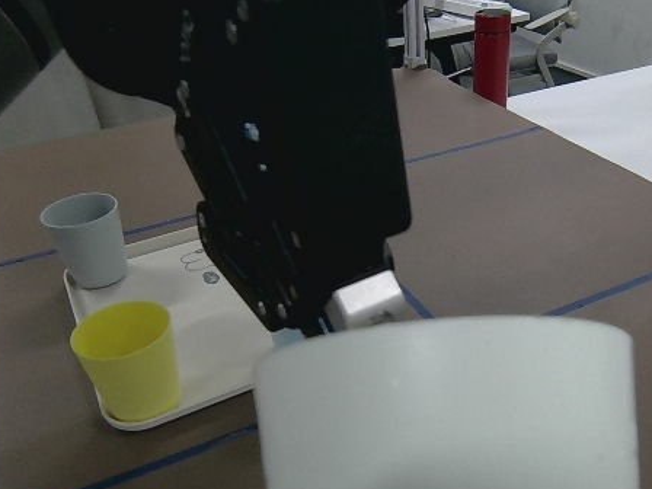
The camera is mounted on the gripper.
* **the yellow cup at (x=117, y=363) size along longest axis:** 9.8 cm
* **estimated depth of the yellow cup at (x=117, y=363):** 51.0 cm
